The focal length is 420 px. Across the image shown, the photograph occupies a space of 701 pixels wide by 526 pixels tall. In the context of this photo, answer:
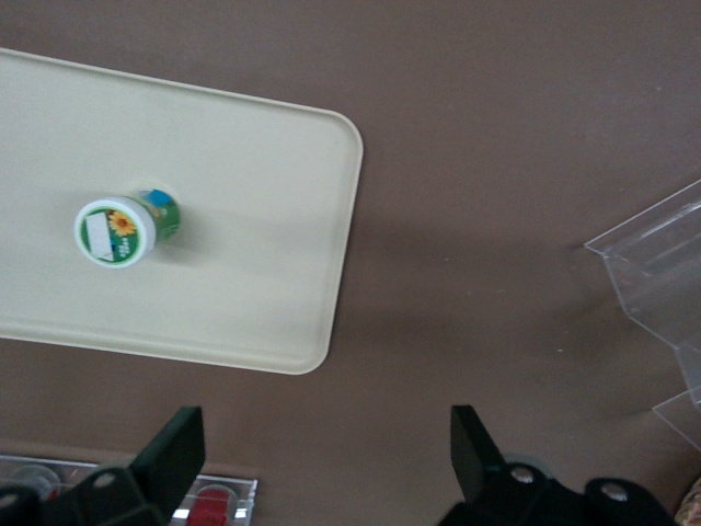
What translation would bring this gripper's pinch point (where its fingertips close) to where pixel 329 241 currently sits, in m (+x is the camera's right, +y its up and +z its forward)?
(-0.016, 0.075, 0.258)

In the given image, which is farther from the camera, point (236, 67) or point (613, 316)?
point (613, 316)

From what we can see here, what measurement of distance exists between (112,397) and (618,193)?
22.43 inches

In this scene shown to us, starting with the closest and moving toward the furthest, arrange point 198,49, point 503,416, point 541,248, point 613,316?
point 198,49, point 541,248, point 613,316, point 503,416

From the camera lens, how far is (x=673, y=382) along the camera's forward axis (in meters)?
0.49

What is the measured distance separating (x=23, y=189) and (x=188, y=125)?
16.3 cm

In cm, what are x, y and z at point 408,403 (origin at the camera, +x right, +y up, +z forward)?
(6.0, -16.0, 48.0)

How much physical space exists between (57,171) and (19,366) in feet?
0.70

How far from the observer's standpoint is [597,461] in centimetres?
52.4

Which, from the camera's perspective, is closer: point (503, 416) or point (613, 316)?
point (613, 316)

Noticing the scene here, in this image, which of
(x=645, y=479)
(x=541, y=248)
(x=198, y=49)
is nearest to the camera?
(x=198, y=49)

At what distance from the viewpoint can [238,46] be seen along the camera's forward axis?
358 millimetres

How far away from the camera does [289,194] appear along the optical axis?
1.303ft

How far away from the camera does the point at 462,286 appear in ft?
1.44

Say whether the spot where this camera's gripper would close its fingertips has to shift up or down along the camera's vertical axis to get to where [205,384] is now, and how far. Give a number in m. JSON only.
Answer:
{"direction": "down", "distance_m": 0.077}

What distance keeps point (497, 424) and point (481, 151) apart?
31.6cm

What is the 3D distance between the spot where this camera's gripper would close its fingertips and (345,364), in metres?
0.31

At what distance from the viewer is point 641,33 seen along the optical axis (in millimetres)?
377

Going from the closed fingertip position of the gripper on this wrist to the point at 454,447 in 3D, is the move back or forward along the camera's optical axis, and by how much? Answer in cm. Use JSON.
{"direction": "back", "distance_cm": 2.4}

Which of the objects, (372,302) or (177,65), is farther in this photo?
(372,302)

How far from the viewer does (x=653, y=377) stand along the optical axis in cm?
49.0

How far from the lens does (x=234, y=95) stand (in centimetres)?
36.5

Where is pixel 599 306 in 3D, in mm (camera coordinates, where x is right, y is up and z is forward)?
(266, -47, 458)

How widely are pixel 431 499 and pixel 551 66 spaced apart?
503mm

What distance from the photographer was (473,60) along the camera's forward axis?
37.4cm

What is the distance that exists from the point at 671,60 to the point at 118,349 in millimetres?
604

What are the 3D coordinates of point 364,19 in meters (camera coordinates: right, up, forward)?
(0.007, 0.209, 0.359)
